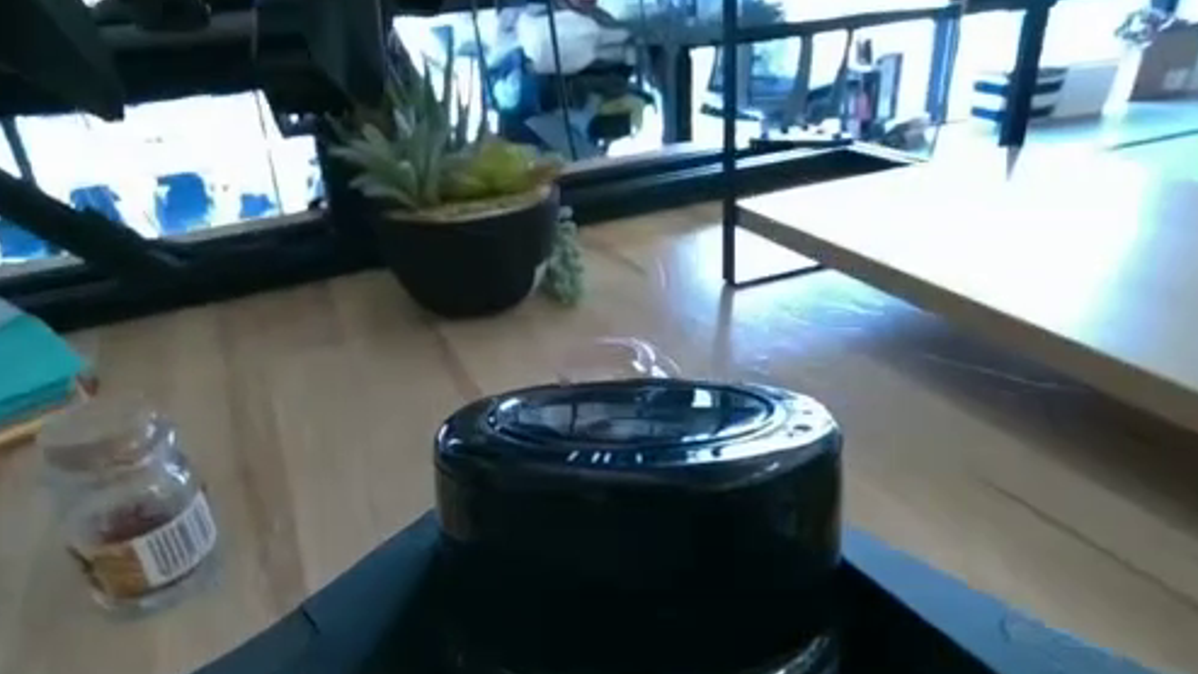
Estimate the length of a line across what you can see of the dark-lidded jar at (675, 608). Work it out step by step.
Physical span ≈ 3.9 cm
Edges: (447, 608), (835, 608)
Span in the image = 835 - 447 = 388 px
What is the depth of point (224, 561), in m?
0.261
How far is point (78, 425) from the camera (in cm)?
22.9
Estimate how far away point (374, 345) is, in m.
0.406
